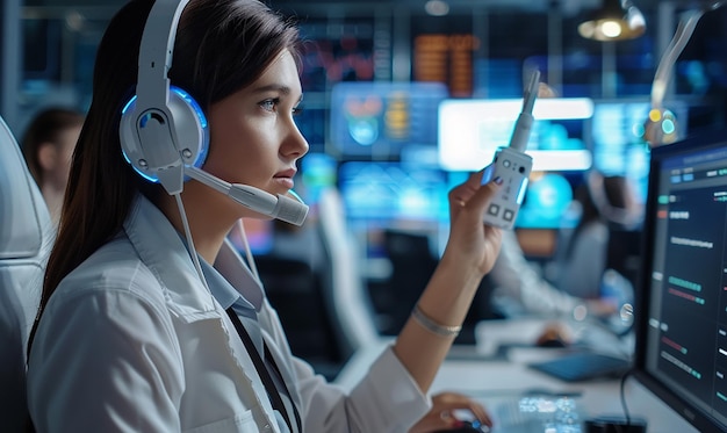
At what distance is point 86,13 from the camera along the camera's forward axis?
577 cm

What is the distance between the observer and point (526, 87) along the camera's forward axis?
113 centimetres

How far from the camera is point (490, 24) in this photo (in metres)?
5.58

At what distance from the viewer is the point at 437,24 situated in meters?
5.60

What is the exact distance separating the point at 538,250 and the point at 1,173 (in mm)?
4954

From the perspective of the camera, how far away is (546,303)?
2.79 m

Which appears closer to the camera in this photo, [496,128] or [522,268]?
[522,268]

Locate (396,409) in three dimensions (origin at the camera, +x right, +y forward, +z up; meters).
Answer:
(0.06, 1.11, -0.32)

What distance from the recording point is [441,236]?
546 cm

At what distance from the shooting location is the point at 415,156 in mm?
5539

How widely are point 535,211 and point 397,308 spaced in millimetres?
2907

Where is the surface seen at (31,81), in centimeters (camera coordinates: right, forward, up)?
(-297, 591, 120)

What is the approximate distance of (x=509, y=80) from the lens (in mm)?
5527

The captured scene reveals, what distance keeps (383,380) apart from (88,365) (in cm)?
59

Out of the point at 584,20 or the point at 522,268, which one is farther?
the point at 522,268

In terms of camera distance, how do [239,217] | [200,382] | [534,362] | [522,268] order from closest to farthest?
[200,382], [239,217], [534,362], [522,268]

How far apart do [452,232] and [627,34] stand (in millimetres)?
996

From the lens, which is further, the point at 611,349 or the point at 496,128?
the point at 496,128

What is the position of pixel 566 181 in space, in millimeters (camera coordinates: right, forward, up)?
(1649, 5375, 284)

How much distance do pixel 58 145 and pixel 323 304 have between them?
1207 mm

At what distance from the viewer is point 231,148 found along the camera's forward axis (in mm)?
844

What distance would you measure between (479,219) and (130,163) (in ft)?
1.97

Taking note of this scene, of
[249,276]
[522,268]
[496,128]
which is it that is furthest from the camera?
[496,128]
